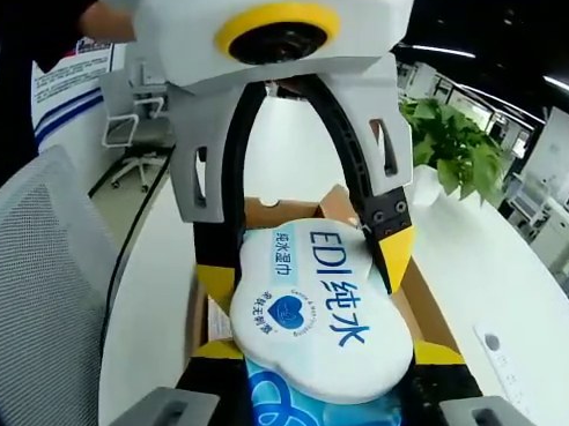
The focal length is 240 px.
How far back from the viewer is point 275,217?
37.0cm

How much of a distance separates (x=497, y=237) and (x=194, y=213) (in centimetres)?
86.7

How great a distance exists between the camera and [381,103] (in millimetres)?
87

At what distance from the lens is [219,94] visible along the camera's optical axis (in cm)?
8.5

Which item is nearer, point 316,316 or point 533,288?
point 316,316

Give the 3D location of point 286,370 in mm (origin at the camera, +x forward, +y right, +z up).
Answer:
(73, -2, -54)

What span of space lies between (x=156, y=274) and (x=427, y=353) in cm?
35.0

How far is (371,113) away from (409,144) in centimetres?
2.3

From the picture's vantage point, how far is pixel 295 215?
0.372 m

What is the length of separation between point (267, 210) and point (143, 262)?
0.213 meters

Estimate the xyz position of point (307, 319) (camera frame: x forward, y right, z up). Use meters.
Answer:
(0.088, 0.008, -0.041)

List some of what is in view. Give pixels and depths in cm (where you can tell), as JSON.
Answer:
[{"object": "chair", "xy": [17, 275]}, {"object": "potted plant", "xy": [458, 149], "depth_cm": 45.6}]

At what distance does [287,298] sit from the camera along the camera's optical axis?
9.6 cm

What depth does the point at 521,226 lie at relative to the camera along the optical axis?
2026mm

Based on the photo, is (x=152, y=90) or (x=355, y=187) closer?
(x=355, y=187)

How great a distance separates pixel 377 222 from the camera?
0.105 m

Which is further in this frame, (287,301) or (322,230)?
(322,230)

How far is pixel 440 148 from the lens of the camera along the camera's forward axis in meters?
0.475
